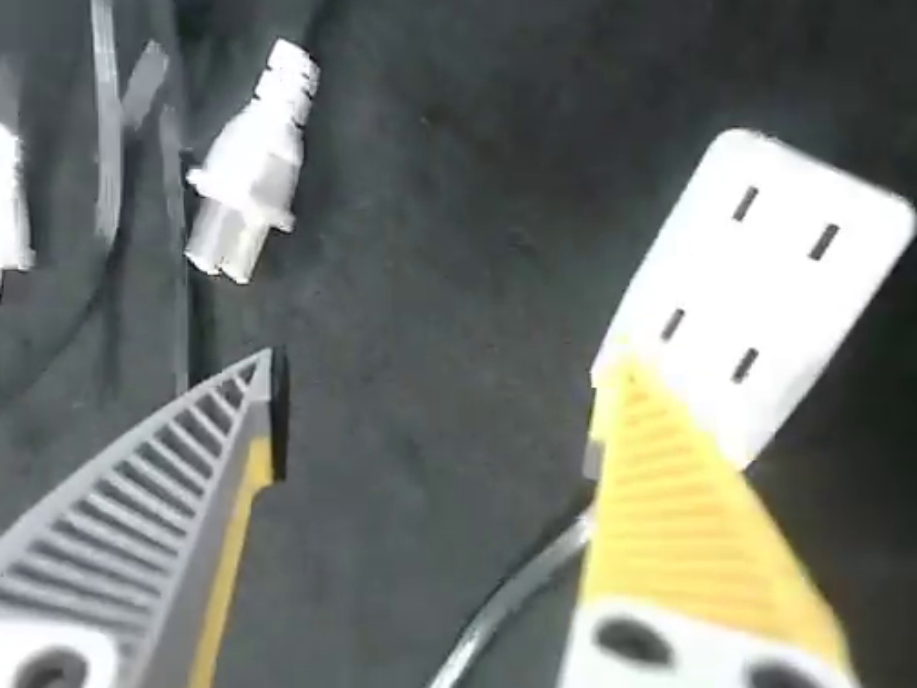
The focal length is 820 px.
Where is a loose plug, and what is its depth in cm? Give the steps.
Position in the image: (248, 184)
Edge pixels: (227, 277), (262, 71)
Apparent size = √((262 − 227)² + (277 − 71)²) = 209 px
Physical size ≈ 5.9 cm
Distance from the camera = focal length × physical size / apparent size = 820 × 5.9 / 209 = 23.1 cm
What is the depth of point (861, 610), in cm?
15.3
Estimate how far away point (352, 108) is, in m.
0.215
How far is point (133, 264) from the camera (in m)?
0.268
